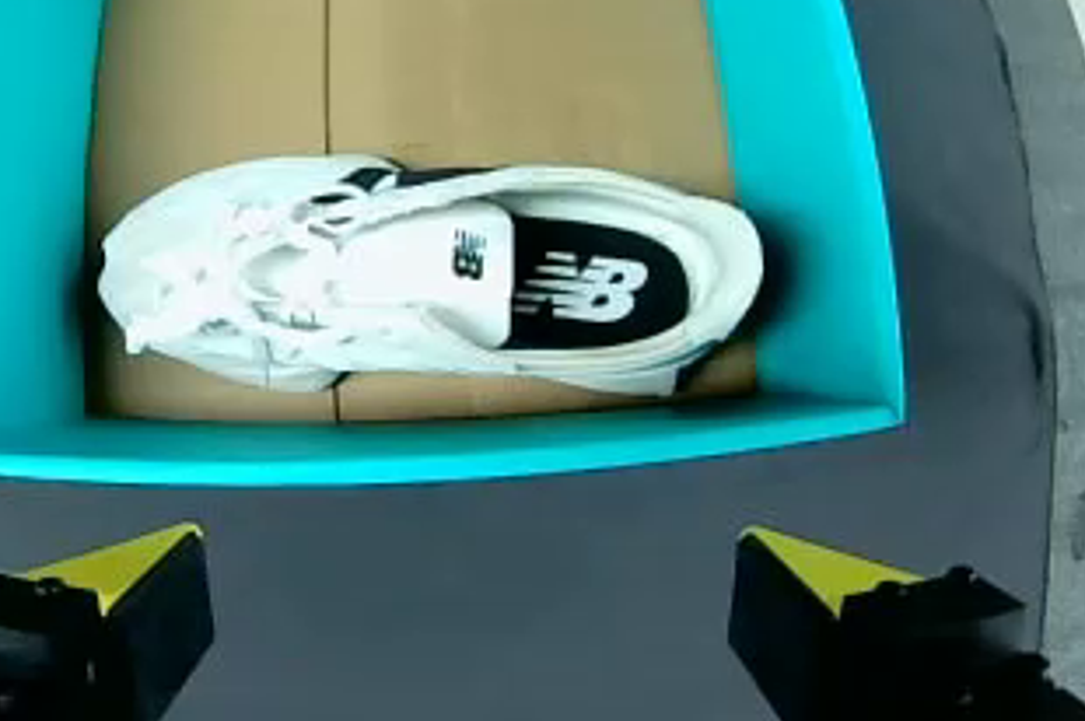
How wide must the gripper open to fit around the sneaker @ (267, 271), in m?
0.073 metres
